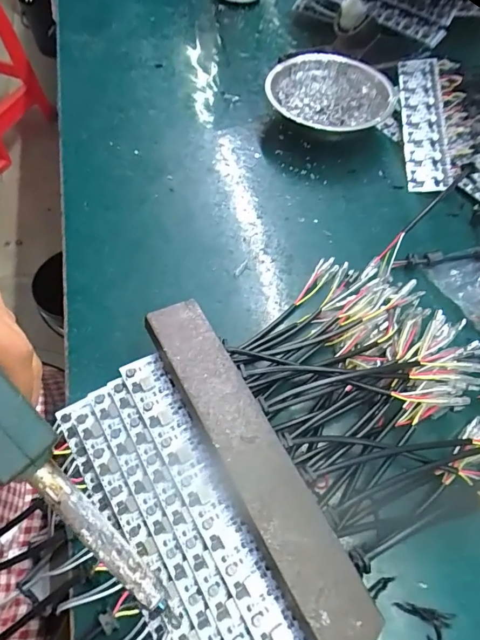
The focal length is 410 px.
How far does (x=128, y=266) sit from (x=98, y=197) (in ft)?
0.255

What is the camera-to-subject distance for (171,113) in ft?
1.429

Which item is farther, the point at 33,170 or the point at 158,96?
the point at 33,170

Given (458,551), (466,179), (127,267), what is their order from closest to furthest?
1. (458,551)
2. (127,267)
3. (466,179)

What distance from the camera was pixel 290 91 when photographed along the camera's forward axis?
1.458ft

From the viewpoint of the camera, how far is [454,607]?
0.234 metres

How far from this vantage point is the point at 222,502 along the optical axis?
0.226m

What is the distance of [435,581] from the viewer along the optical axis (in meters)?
0.239

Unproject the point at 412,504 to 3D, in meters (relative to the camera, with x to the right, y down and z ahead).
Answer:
(0.107, 0.114, 0.255)

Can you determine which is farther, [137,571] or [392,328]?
[392,328]

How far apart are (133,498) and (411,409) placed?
185mm

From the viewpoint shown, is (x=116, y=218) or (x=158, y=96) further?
(x=158, y=96)

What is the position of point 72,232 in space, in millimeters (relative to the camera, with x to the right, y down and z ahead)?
(-143, -75, 354)

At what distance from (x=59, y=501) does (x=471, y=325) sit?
309mm

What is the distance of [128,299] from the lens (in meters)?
0.327

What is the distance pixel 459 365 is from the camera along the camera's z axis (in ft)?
0.945

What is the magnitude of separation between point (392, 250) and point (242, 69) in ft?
1.045

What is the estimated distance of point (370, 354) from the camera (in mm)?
300

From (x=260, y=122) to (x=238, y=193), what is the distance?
115 mm

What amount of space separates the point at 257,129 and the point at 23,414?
0.379 m

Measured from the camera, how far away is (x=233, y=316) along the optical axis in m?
0.321

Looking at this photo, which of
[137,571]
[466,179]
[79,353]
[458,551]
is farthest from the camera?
[466,179]

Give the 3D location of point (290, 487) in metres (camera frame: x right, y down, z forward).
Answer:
(0.027, 0.088, 0.218)
